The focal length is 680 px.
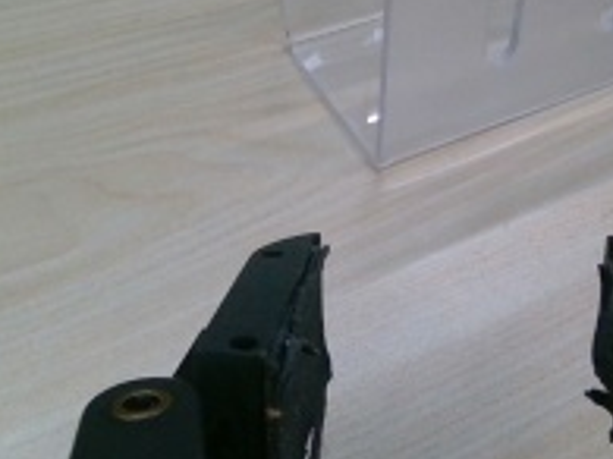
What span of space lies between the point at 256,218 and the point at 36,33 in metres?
0.113

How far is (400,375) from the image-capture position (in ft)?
0.531

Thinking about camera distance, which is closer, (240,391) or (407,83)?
(240,391)

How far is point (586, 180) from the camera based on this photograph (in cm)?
19.7

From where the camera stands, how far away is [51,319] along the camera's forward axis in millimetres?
177

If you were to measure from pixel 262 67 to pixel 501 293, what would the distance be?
11.2 cm

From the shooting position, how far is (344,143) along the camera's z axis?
21.0 centimetres

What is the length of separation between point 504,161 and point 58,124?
136 millimetres

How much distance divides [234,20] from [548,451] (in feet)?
0.587

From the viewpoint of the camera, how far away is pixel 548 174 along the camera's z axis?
0.653 feet

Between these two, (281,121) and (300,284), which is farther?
(281,121)

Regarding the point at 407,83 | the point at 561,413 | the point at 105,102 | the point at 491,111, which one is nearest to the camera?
the point at 561,413

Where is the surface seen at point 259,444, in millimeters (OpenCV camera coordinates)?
(-5, 24, 76)

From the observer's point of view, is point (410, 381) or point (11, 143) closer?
point (410, 381)

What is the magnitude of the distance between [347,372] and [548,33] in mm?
108

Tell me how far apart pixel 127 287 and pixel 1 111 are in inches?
3.18

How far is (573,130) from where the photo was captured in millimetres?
210

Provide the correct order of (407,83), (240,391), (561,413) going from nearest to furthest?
(240,391) → (561,413) → (407,83)

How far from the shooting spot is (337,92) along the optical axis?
0.731ft

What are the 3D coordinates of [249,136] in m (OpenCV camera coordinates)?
(-0.016, -0.028, 0.213)

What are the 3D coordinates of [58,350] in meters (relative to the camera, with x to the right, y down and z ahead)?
(-0.058, 0.029, 0.172)

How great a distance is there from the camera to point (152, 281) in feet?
0.598

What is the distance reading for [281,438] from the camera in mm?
76
